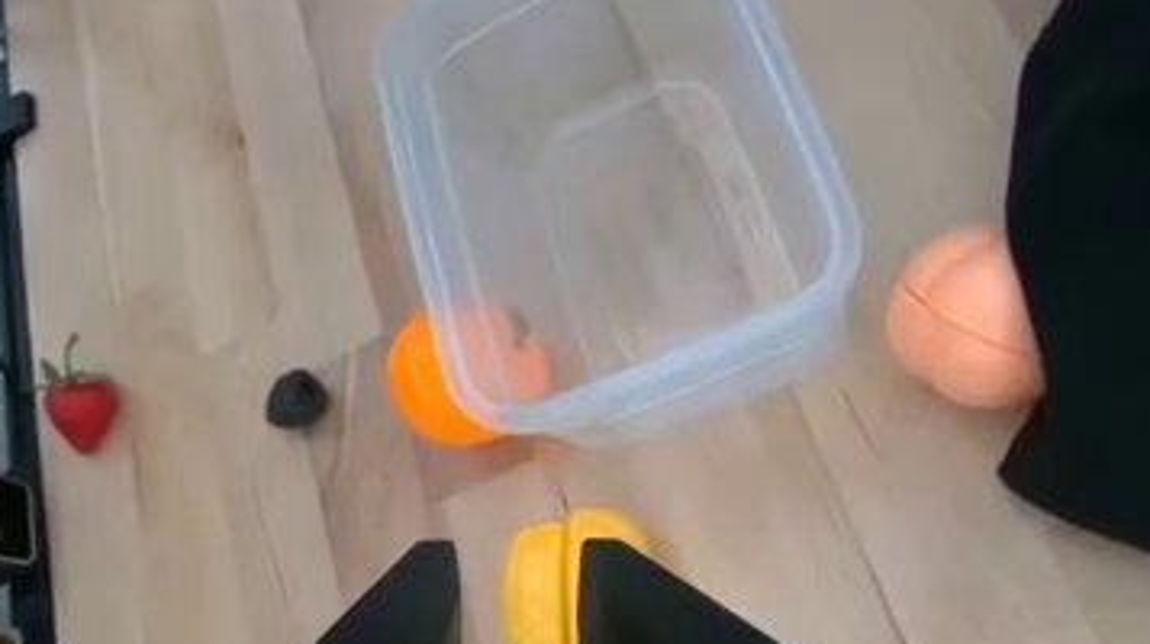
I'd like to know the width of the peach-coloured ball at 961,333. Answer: about 1.5 inches
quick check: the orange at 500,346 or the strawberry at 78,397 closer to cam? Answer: the orange
